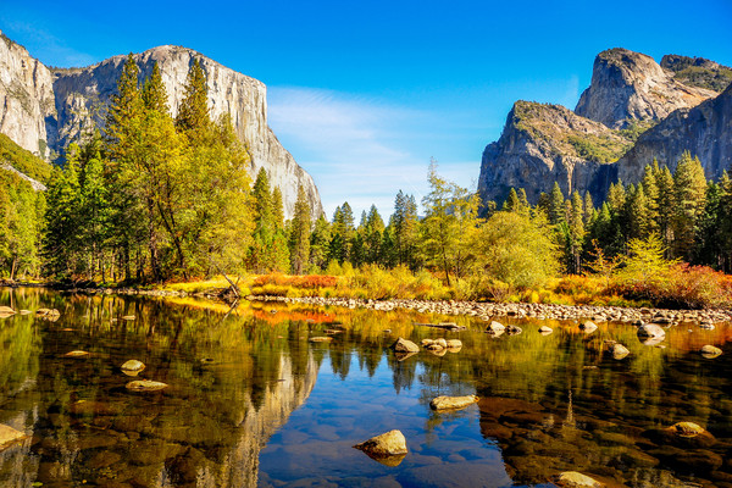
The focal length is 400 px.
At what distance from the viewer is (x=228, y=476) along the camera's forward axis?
12.8ft

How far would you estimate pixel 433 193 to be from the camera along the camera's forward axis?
29453 mm

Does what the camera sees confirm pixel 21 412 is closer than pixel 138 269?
Yes

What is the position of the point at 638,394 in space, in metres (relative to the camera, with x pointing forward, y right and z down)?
(7.21, 4.90, 2.71)

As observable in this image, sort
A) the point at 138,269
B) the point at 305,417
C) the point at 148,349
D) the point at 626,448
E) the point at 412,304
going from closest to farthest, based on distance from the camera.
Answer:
the point at 626,448, the point at 305,417, the point at 148,349, the point at 412,304, the point at 138,269

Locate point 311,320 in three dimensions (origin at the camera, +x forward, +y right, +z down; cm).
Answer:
(1698, -230, 323)

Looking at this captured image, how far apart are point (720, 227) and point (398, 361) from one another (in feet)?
186

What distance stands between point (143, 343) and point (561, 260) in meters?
70.4

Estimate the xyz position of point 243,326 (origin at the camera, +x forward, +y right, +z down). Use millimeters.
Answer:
(14555, -4449, 2988)

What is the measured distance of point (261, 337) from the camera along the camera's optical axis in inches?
482

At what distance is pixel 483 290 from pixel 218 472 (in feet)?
81.4

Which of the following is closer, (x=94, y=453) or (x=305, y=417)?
(x=94, y=453)

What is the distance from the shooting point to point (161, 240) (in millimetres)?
32500

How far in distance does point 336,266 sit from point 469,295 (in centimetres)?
1284

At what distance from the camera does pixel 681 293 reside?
939 inches

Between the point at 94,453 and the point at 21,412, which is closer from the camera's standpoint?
the point at 94,453

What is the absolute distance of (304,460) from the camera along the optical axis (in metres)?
4.48

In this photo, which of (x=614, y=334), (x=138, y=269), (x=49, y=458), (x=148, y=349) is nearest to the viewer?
(x=49, y=458)

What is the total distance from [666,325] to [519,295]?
888 cm

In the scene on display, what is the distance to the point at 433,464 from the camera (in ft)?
14.6

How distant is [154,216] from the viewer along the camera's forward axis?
30391 millimetres

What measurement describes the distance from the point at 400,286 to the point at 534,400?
68.5 ft

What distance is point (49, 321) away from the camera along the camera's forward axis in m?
13.6
